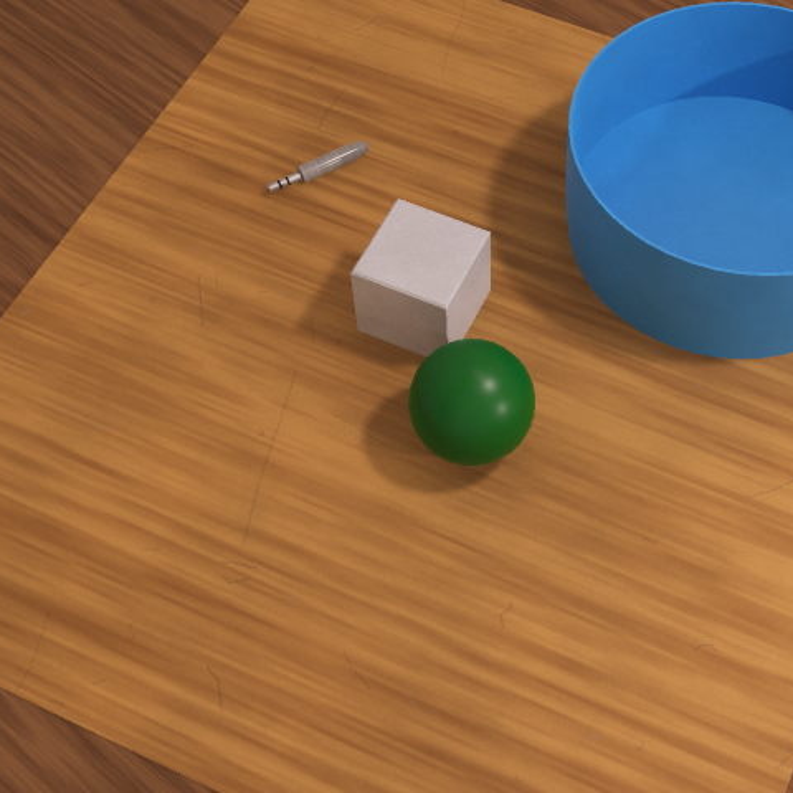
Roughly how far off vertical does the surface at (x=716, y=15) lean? roughly 0°
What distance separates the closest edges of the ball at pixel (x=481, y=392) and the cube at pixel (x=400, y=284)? roughly 8 mm
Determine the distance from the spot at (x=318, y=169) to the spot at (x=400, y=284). roughly 91 mm
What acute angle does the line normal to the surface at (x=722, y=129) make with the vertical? roughly 0°
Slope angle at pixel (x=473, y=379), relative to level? roughly 11°
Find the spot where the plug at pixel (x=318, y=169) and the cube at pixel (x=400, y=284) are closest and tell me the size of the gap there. roughly 50 mm
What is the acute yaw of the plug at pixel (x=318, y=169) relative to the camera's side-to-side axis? roughly 29°
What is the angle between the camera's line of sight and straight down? roughly 32°
